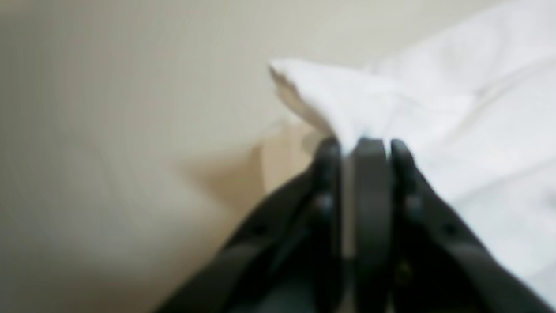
(1) distance camera the spot at pixel x=16, y=35
Give it in m.
Solution: approx. 0.314 m
(2) distance camera the spot at pixel x=169, y=73
Give it in m.
Solution: approx. 0.246 m
(3) distance camera the spot at pixel x=157, y=58
Give it in m.
Solution: approx. 0.251 m
(4) distance camera the spot at pixel x=541, y=118
Give it in m.
Solution: approx. 0.136 m
(5) distance camera the spot at pixel x=246, y=146
Give it in m.
Solution: approx. 0.220 m
